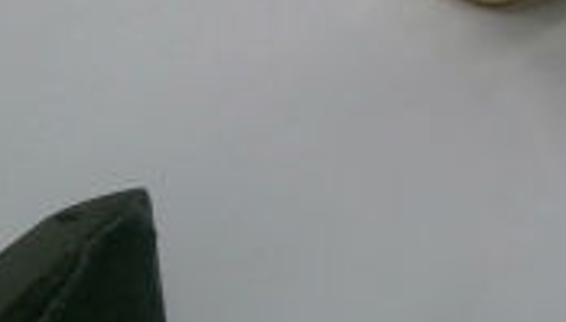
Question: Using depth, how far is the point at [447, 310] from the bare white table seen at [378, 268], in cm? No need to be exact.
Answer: 3

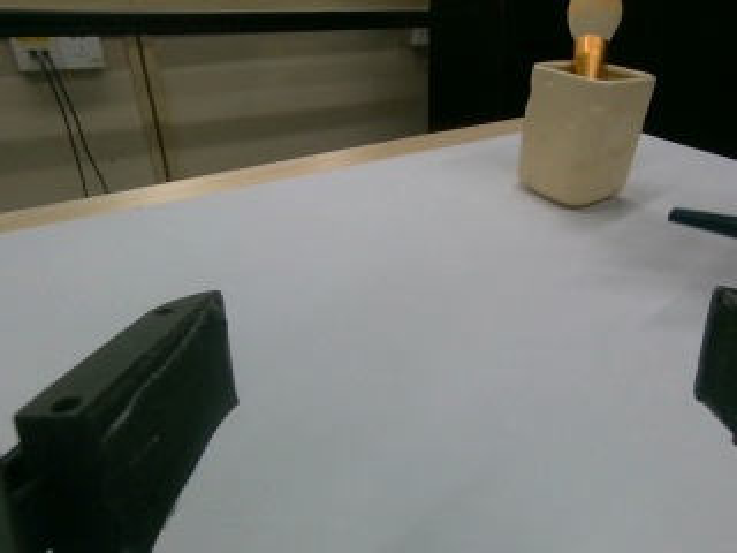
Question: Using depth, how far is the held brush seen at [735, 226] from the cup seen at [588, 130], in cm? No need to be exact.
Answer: 14

